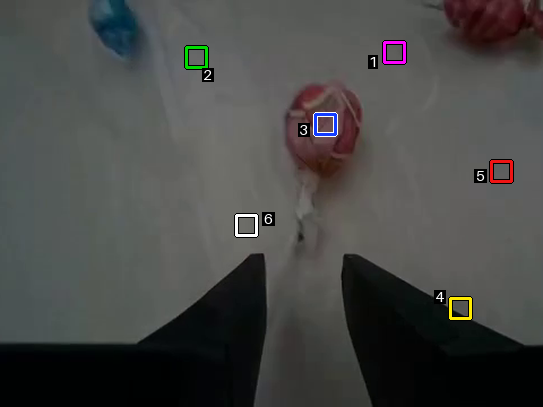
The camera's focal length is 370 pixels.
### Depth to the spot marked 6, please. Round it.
0.14 meters

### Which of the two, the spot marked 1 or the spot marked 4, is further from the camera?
The spot marked 1

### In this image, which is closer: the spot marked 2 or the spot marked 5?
The spot marked 5

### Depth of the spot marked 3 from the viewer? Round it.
0.12 meters

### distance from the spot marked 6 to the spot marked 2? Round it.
0.09 meters

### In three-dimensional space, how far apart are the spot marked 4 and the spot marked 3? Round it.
0.07 meters

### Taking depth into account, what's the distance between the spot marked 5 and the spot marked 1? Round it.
0.06 meters

